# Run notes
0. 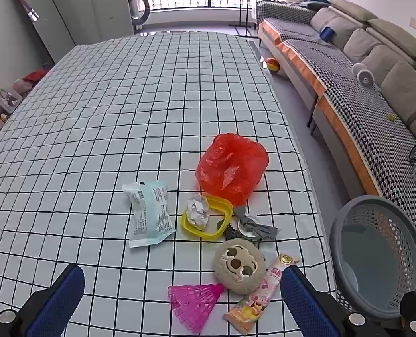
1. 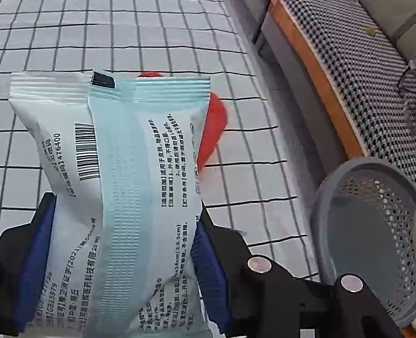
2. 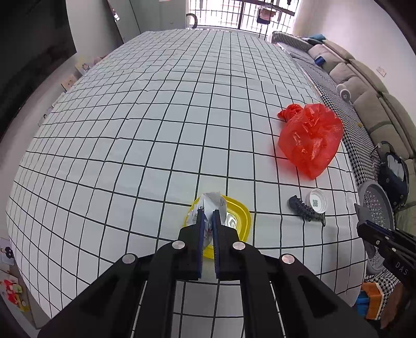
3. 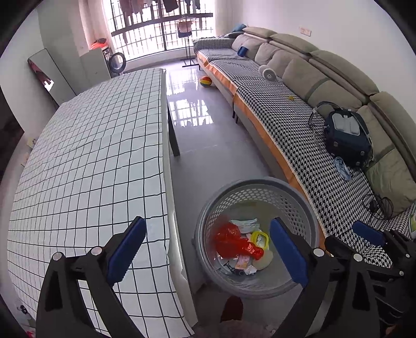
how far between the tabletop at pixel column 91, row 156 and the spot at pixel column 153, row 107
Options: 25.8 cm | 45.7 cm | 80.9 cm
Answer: 25.8 cm
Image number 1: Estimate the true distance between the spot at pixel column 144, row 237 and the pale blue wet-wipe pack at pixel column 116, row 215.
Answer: 1.2 cm
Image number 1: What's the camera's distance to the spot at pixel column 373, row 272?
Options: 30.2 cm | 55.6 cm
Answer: 55.6 cm
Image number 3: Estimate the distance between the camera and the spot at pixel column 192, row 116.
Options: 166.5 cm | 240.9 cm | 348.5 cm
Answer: 166.5 cm
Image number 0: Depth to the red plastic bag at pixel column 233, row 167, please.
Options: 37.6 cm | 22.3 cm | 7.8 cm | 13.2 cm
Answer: 37.6 cm
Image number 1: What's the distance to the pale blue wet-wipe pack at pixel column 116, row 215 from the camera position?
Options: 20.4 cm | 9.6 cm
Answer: 9.6 cm
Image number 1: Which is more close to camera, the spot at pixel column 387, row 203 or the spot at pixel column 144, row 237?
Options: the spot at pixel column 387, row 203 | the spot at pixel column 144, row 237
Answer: the spot at pixel column 144, row 237
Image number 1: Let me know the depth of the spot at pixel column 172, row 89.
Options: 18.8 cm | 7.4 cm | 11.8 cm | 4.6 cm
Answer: 11.8 cm
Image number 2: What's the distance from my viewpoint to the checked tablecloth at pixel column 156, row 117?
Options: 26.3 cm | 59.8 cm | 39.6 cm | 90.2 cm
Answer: 26.3 cm
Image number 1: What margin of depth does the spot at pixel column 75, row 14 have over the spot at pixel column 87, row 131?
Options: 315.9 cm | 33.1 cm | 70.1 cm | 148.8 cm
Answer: 33.1 cm
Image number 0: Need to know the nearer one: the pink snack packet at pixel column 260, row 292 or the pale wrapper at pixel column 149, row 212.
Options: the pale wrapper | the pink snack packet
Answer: the pink snack packet
